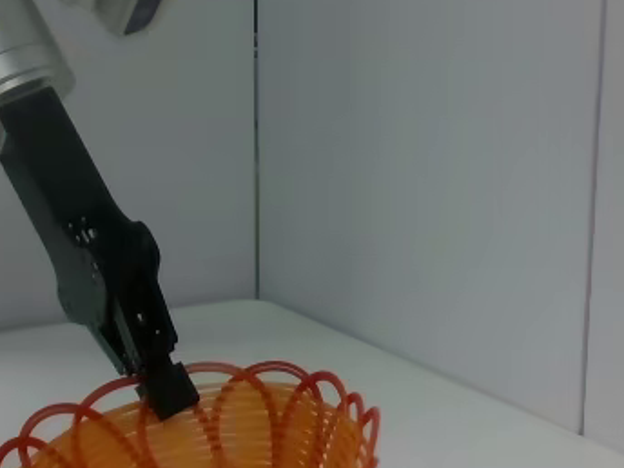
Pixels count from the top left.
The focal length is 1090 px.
Which has the lower depth value, the surface at (120, 113) or the surface at (389, 58)? the surface at (389, 58)
Would the surface at (225, 0) be more than 67 cm from the camera in this shot? yes
What is the true 3D distance from the surface at (120, 113) to the surface at (389, 58)? approx. 25 cm
Need the farther of the surface at (124, 60) and the surface at (548, 220) from the camera. the surface at (124, 60)
